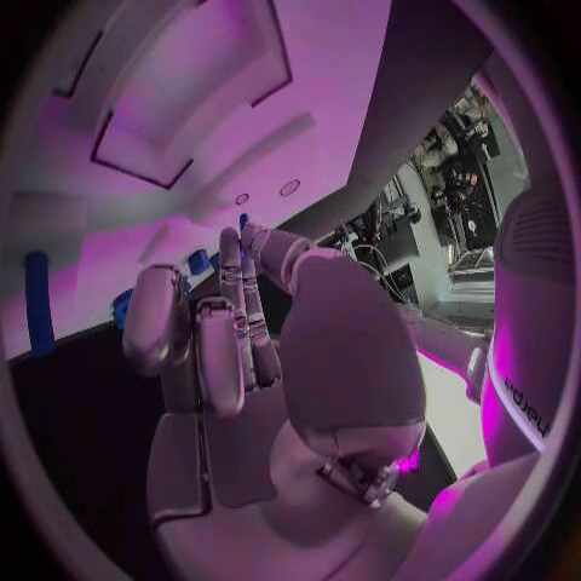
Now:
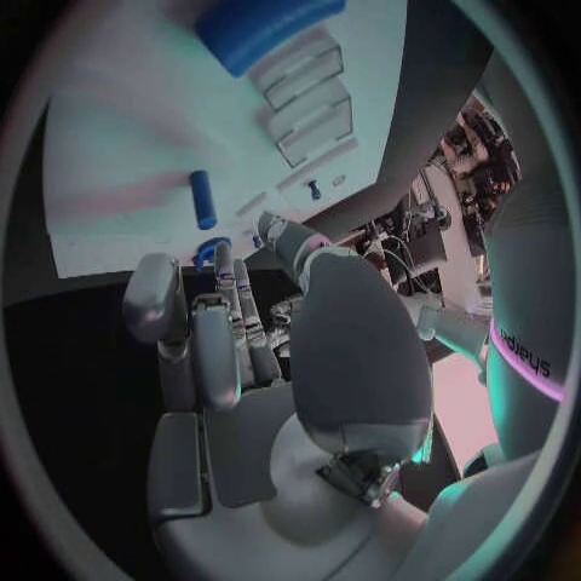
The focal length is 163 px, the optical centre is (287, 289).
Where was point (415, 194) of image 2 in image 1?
[385, 192]
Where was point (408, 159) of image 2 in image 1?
[389, 152]
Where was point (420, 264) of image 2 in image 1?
[392, 261]
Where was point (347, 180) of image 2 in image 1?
[306, 185]
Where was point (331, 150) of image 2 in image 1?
[264, 137]
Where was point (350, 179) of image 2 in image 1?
[309, 183]
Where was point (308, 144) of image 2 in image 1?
[187, 128]
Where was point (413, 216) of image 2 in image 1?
[383, 213]
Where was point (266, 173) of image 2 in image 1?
[151, 201]
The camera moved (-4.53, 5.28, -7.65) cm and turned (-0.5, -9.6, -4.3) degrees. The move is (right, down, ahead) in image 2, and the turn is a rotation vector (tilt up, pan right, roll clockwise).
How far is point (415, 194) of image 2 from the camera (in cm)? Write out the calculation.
Match in image 1: (385, 192)
Lens distortion: too large to triangulate
Depth ≈ 125.9 cm
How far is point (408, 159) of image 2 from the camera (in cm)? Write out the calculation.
Match in image 1: (389, 152)
Lens distortion: too large to triangulate
Depth ≈ 22.7 cm
